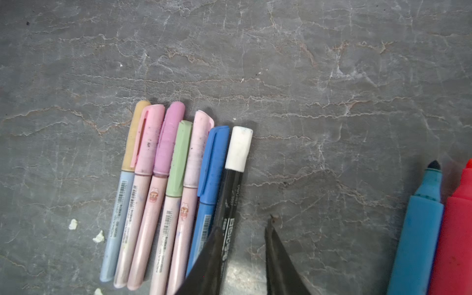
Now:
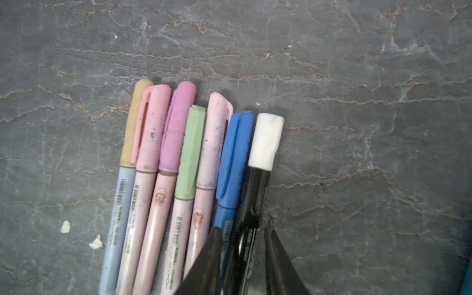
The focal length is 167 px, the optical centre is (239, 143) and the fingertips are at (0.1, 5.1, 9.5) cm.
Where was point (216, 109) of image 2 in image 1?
[200, 123]
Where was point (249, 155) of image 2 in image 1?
[226, 160]
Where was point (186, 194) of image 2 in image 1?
[174, 192]
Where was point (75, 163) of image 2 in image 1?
[83, 170]
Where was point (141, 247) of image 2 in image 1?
[137, 238]
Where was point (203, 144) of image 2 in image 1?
[189, 151]
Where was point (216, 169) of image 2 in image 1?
[199, 171]
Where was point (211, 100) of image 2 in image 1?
[196, 116]
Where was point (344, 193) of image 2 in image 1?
[303, 190]
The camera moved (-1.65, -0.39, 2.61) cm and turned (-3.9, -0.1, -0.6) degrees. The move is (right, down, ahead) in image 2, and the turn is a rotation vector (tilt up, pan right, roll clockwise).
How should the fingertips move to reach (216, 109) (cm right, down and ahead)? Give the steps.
Same point in image 1: (200, 123)
Lens distortion: small
Corrected for the turn = (200, 123) rotated by (3.9, 0.1, 0.6) degrees = (200, 111)
Shift in x = 200 - 216 = -16 px
Pixels from centre = 200 - 239 = -39 px
Depth = (focal length × move right - pixels from centre × move ahead) / shift = (167 × (-1.65) - (-39) × 2.61) / (-16) = (-275.55 - (-101.79)) / (-16) = -173.76 / (-16) = 10.9 cm
Right of the camera = (x - centre x) × depth / focal length = (216 - 239) × 10.9 / 167 = -1.5 cm
Down from the camera = (y - centre y) × depth / focal length = (109 - 143) × 10.9 / 167 = -2.2 cm
Offset = (right, down, depth) - fingertips = (-1.5, -2.2, 10.9) - (0.1, 5.1, 9.5) = (-1.6, -7.3, 1.4) cm
Would the fingertips close on that exact spot? no
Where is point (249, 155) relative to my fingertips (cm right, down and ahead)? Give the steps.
Same point in image 1: (226, 160)
Lens distortion: small
Corrected for the turn = (226, 160) rotated by (3.9, 0.1, 0.6) degrees = (226, 148)
Shift in x = 226 - 249 = -23 px
Pixels from centre = 226 - 239 = -13 px
Depth = (focal length × move right - pixels from centre × move ahead) / shift = (167 × (-1.65) - (-13) × 2.61) / (-23) = (-275.55 - (-33.93)) / (-23) = -241.62 / (-23) = 10.5 cm
Right of the camera = (x - centre x) × depth / focal length = (249 - 239) × 10.5 / 167 = 0.6 cm
Down from the camera = (y - centre y) × depth / focal length = (155 - 143) × 10.5 / 167 = 0.8 cm
Offset = (right, down, depth) - fingertips = (0.6, 0.8, 10.5) - (0.1, 5.1, 9.5) = (0.5, -4.3, 1.0) cm
Would the fingertips close on that exact spot? no
